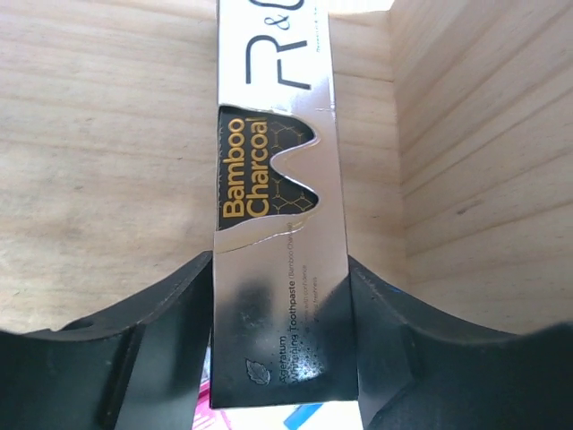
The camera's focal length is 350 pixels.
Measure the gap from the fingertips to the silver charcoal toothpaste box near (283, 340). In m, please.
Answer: 0.047 m
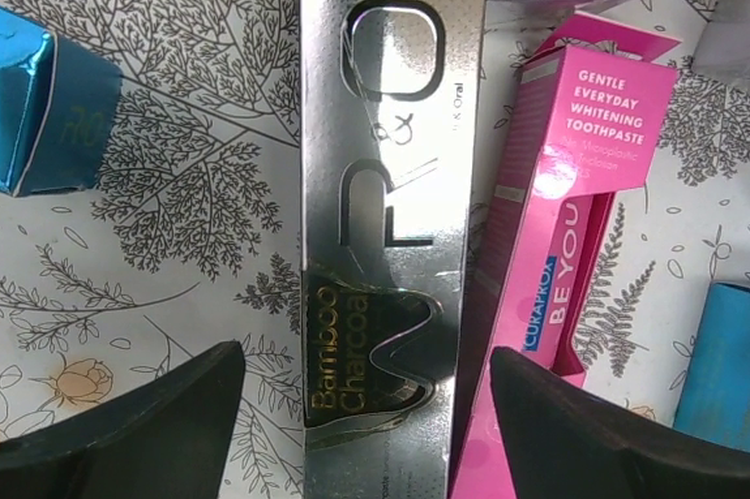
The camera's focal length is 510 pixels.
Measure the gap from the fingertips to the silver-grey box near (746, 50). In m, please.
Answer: 0.154 m
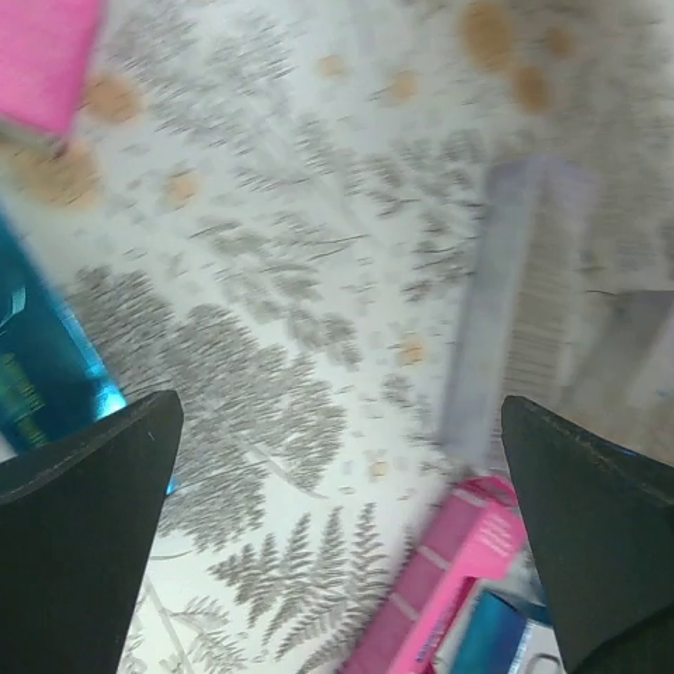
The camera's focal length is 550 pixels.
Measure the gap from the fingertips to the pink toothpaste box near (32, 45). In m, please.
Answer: 0.166 m
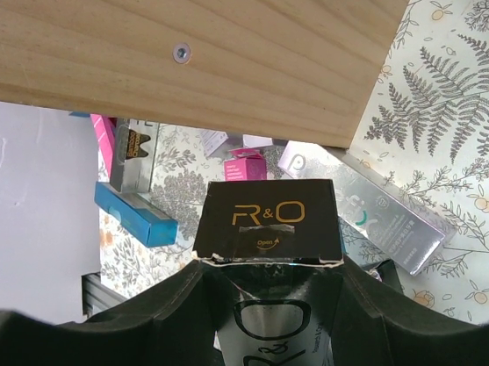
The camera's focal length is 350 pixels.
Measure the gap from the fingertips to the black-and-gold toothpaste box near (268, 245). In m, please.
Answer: 0.040 m
